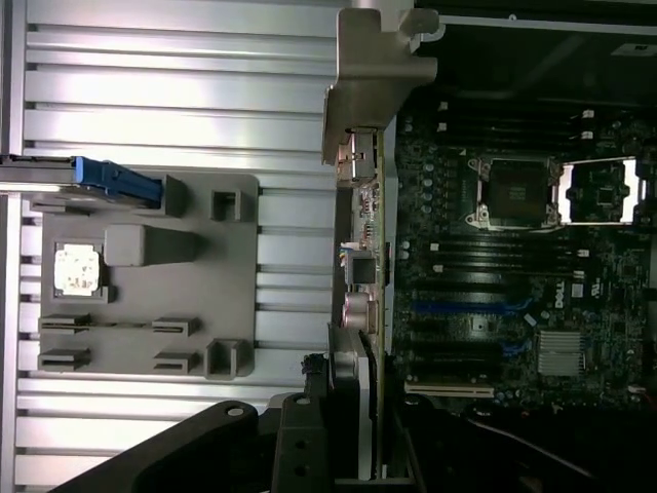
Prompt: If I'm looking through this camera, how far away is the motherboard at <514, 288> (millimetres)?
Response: 404 mm

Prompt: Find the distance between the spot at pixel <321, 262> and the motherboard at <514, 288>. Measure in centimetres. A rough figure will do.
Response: 20 cm

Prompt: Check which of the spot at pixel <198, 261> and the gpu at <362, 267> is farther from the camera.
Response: The spot at pixel <198, 261>

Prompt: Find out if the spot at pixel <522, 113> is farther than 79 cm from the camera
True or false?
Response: False

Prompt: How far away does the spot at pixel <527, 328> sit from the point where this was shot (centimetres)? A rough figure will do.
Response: 41 cm

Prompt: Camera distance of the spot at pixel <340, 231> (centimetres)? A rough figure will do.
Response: 40 cm

